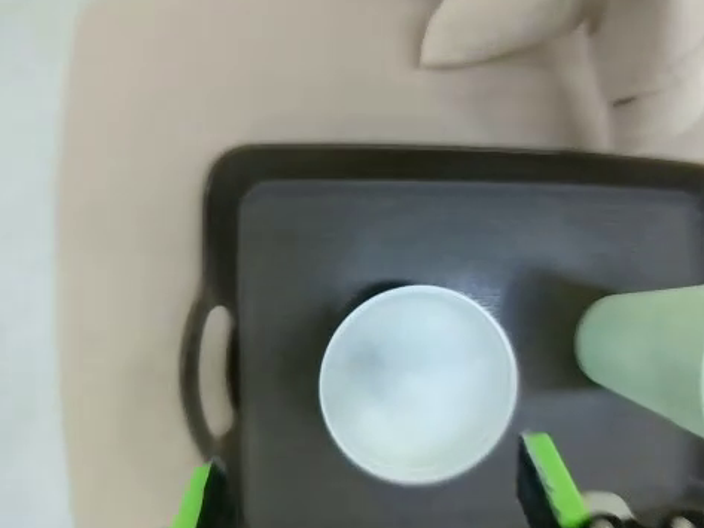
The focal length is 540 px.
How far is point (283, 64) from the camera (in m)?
0.365
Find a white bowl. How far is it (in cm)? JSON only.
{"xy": [418, 384], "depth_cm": 34.7}
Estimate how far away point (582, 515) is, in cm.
9.9
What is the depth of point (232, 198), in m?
0.353
